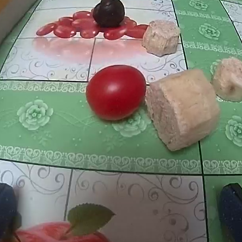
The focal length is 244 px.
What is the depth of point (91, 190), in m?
0.114
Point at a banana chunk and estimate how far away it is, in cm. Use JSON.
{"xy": [182, 110], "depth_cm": 10.6}
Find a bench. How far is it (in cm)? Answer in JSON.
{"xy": [57, 119], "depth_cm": 13.9}
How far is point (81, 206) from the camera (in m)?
0.109
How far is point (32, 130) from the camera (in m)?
0.135
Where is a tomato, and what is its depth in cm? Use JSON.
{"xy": [116, 92], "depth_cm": 12.4}
